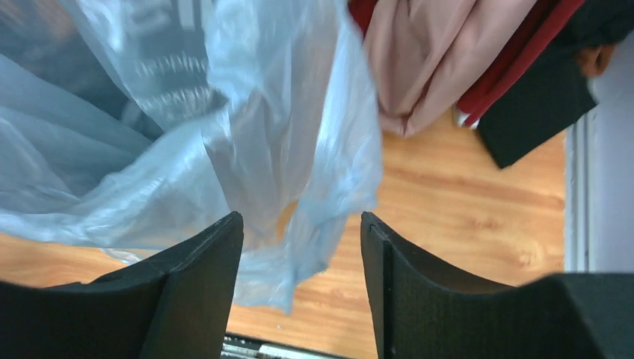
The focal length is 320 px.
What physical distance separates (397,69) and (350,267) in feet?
0.945

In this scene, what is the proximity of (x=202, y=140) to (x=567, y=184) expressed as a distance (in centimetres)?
52.0

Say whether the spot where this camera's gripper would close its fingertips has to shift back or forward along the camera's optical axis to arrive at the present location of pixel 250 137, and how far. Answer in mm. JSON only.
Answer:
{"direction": "forward", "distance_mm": 27}

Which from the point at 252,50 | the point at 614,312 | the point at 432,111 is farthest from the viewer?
the point at 432,111

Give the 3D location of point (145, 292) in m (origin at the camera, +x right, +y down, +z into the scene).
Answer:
(-0.034, 0.023, 0.064)

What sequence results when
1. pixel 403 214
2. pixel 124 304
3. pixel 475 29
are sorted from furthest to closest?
pixel 403 214
pixel 475 29
pixel 124 304

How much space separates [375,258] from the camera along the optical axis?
0.370ft

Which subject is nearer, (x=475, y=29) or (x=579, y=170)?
(x=475, y=29)

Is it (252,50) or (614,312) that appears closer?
(614,312)

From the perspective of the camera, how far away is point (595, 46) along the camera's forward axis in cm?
49.7

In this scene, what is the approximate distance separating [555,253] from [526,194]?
86 millimetres

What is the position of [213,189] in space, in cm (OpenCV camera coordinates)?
(-5.7, 0.7, 18.2)

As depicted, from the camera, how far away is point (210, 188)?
0.593ft

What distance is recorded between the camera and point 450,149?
47.2 centimetres

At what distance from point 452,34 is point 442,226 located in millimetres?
269

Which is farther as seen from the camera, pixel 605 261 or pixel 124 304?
pixel 605 261

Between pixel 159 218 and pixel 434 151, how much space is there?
1.314ft

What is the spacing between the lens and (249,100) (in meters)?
0.165

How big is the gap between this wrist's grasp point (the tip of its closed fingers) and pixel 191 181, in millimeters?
66

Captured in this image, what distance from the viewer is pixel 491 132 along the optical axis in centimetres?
46.4

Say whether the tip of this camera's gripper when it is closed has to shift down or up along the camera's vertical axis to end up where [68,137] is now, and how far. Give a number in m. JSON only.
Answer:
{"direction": "up", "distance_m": 0.052}

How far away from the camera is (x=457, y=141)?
18.70 inches

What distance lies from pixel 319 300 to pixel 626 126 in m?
0.515

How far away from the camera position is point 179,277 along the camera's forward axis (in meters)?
0.079

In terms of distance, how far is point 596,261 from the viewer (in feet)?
1.476

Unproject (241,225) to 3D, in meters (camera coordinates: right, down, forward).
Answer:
(-0.032, 0.021, 0.143)

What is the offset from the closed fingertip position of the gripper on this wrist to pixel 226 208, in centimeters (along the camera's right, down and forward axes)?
(-4.8, -0.1, 4.7)
